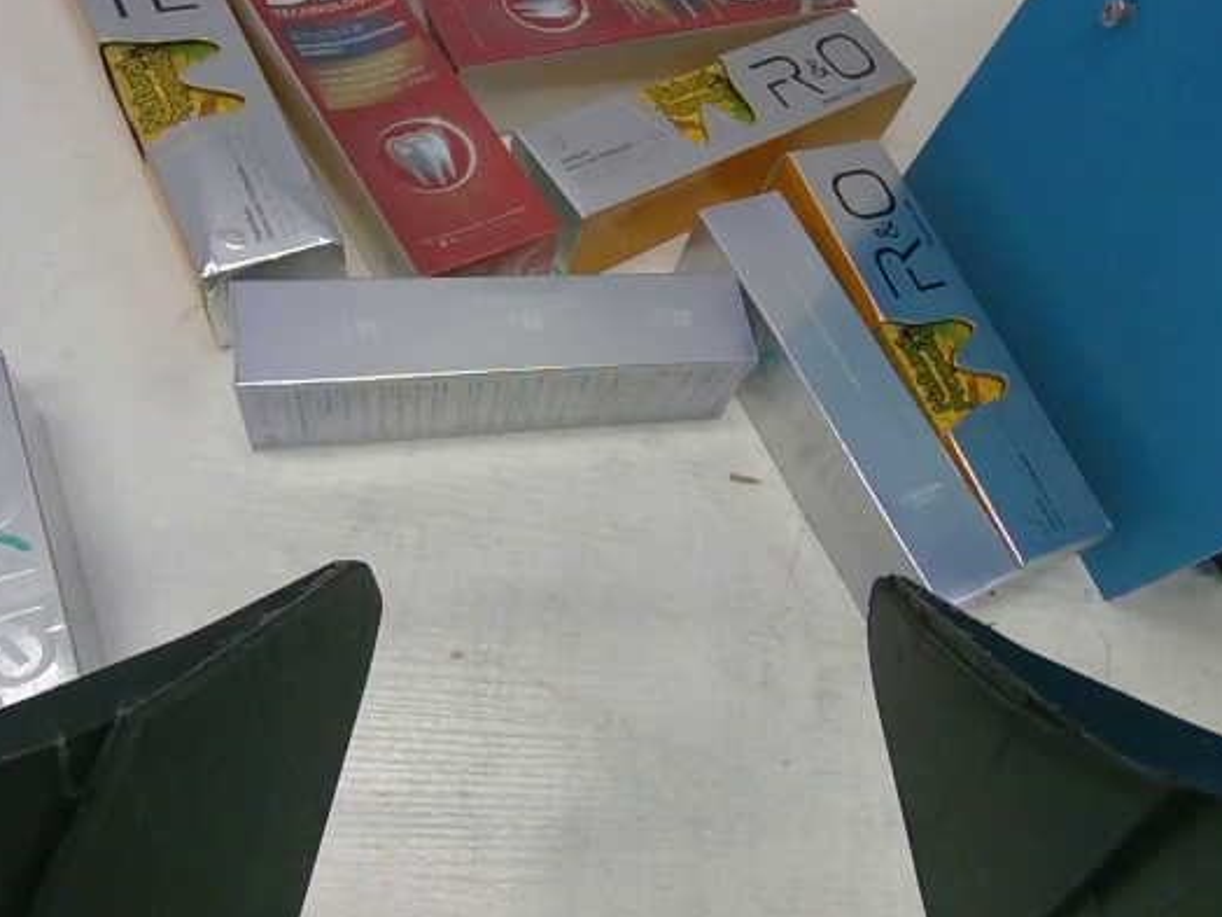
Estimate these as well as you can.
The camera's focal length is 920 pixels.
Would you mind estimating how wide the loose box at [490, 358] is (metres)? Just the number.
0.052

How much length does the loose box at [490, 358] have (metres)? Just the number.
0.165

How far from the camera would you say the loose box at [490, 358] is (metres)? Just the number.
0.290

